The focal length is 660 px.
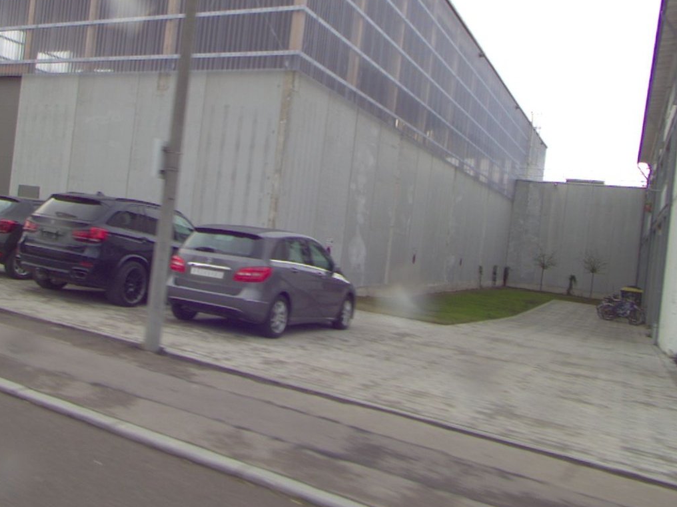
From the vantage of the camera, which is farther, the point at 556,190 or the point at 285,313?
the point at 556,190

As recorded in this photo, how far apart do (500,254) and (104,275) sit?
43448 millimetres

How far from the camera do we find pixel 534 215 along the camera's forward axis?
52485mm

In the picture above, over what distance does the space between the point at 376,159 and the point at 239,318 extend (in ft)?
52.0

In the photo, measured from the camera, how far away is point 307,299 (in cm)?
1010

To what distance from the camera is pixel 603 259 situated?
50730 mm

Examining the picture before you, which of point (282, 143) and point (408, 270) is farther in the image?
point (408, 270)

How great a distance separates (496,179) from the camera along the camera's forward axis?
45.1 meters

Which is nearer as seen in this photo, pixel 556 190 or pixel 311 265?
pixel 311 265

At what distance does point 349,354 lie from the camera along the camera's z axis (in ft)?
29.6

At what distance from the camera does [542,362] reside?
11402 mm

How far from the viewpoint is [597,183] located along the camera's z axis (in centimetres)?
5445

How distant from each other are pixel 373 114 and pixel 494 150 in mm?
22766

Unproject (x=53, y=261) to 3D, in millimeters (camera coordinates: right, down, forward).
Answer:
(-4416, 129, 9746)

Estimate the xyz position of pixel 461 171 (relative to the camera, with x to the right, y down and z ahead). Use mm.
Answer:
(6488, -4298, 36433)

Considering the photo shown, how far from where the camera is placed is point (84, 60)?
20836mm

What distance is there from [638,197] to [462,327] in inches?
1518

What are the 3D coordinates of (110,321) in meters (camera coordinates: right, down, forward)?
(-3.05, 0.87, 8.51)

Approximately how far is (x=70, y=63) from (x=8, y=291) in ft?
44.6

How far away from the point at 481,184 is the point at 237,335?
113ft

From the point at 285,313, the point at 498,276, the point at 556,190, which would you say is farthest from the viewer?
the point at 556,190

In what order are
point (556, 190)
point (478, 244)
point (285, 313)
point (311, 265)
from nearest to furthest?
point (285, 313) → point (311, 265) → point (478, 244) → point (556, 190)

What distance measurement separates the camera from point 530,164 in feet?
184
